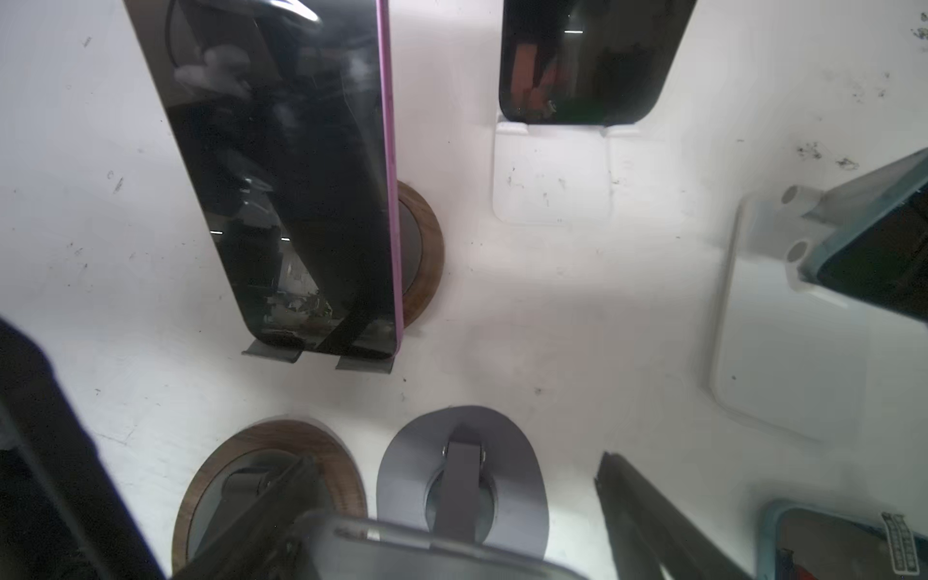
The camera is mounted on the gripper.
- the grey phone stand @ column 401, row 482 distance along gripper axis (cm): 4.3
- the grey phone stand @ column 401, row 482 left or right of hand: left
- Cam-frame TCP up/down to face the grey phone stand @ column 401, row 482: down
